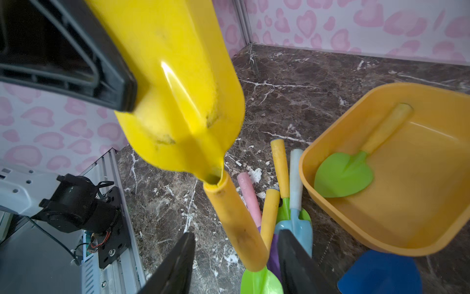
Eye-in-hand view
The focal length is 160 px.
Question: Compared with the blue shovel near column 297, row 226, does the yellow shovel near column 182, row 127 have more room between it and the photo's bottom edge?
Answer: yes

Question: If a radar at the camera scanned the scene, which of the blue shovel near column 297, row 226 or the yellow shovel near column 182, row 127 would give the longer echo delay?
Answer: the blue shovel

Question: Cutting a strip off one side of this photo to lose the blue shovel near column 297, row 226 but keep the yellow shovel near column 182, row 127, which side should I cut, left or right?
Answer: right

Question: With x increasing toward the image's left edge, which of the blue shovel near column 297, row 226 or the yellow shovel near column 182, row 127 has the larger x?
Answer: the yellow shovel

